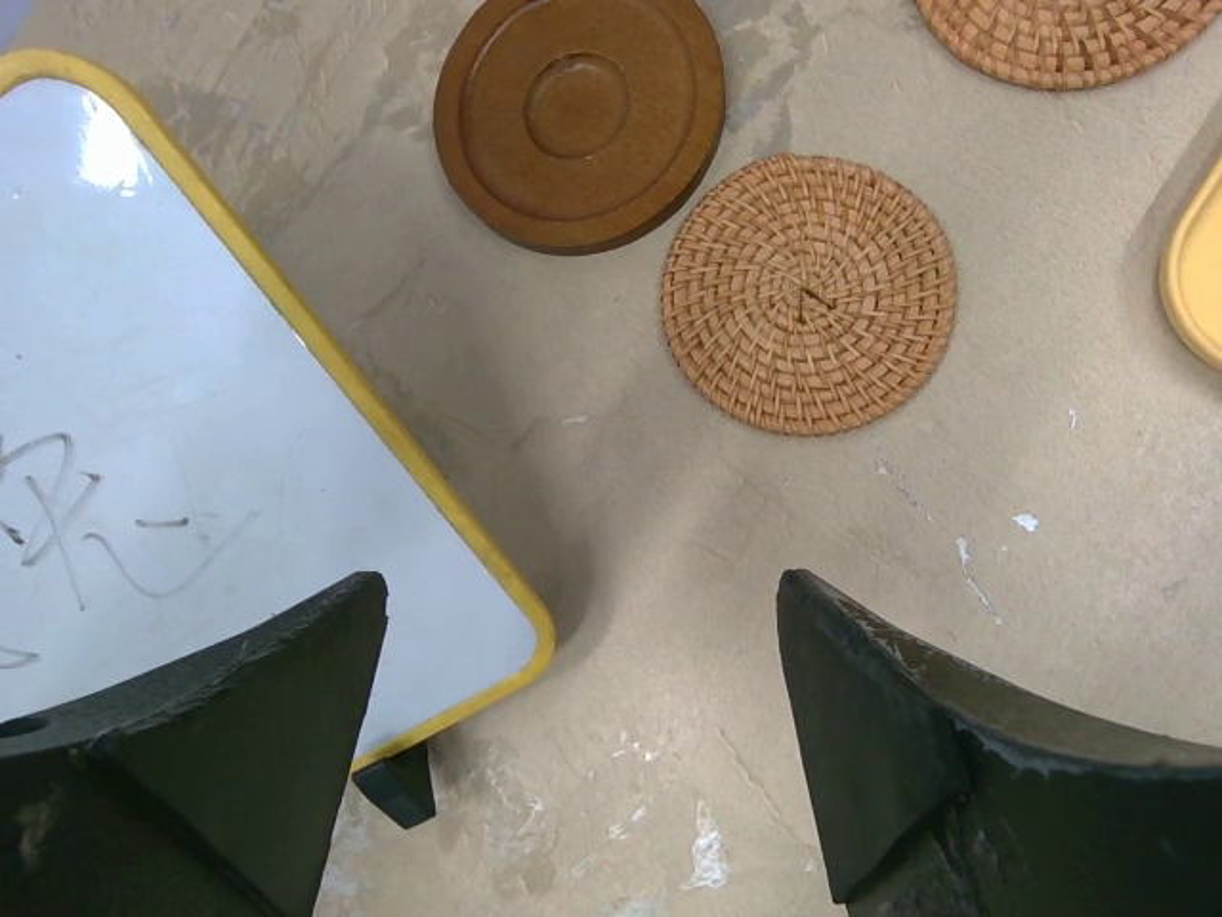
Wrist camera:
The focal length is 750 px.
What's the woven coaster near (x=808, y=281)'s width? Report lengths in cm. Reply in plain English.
The woven coaster near (x=808, y=281) has a width of 9.9 cm.
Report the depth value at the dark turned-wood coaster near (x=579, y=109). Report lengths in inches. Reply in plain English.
The depth of the dark turned-wood coaster near (x=579, y=109) is 10.8 in.
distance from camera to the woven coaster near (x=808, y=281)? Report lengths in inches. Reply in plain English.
The range from the camera to the woven coaster near (x=808, y=281) is 10.0 in.
